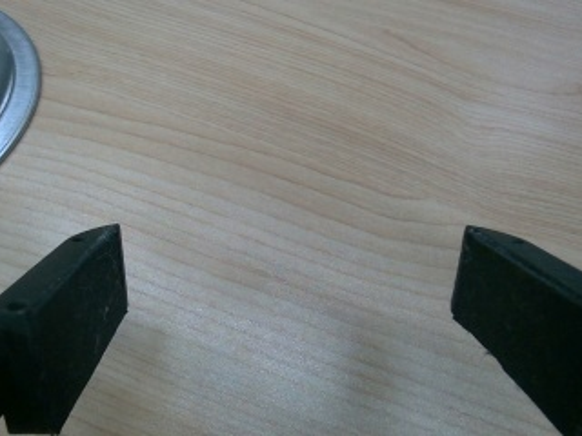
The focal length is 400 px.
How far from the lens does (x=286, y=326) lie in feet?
0.410

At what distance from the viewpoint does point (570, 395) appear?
0.066 m

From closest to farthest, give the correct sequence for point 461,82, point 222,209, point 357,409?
1. point 357,409
2. point 222,209
3. point 461,82

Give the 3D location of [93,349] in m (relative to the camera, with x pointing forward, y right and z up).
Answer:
(0.076, -0.040, -0.027)

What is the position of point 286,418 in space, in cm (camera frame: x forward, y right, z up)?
(11.2, -0.2, -5.7)

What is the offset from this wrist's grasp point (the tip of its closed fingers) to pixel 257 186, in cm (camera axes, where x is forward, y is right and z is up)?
(3.6, -1.1, 1.8)

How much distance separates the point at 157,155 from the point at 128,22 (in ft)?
0.276

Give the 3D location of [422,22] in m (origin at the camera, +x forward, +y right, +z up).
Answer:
(0.211, 0.068, 0.101)

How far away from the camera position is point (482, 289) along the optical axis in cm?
8.3

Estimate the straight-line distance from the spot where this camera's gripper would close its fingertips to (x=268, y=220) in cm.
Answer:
3.1

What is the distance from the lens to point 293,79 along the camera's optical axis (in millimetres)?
180

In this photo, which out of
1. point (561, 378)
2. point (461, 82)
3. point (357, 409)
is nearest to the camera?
point (561, 378)

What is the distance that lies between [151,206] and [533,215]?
5.64 inches

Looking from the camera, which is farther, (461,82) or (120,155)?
(461,82)

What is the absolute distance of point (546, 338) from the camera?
70 millimetres

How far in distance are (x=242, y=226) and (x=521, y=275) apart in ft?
0.289

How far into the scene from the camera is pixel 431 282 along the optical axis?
5.46 inches

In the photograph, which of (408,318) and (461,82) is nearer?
(408,318)

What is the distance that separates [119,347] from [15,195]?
0.231 ft

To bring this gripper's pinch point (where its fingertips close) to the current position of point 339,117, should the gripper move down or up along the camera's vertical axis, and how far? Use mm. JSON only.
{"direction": "up", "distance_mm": 49}

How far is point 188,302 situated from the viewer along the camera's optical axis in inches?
4.89

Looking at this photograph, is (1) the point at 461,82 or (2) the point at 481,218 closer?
(2) the point at 481,218

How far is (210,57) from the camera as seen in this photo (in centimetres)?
18.0

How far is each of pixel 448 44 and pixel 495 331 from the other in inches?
6.63

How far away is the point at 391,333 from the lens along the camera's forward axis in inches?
5.05

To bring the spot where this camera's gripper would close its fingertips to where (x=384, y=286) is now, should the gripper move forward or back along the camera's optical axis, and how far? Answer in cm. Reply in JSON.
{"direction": "forward", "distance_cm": 2.3}

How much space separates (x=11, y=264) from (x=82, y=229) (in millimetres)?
25
